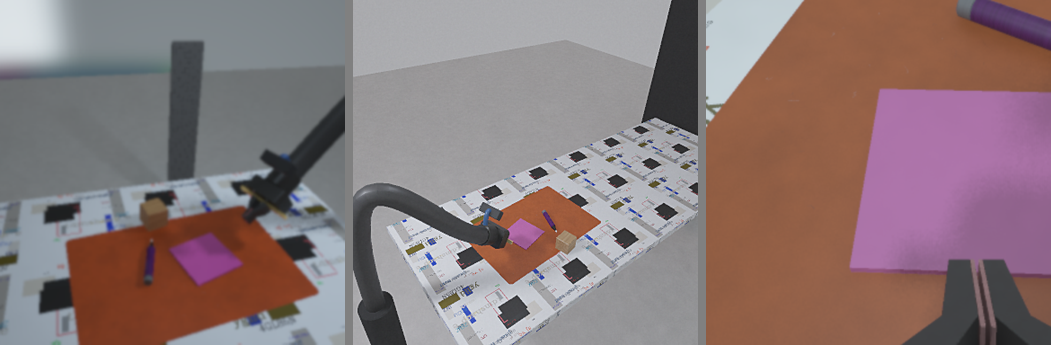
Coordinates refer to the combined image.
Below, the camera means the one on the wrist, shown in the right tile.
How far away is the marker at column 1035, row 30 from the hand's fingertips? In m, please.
Approx. 0.198 m.
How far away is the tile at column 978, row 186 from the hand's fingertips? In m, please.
Approx. 0.099 m.
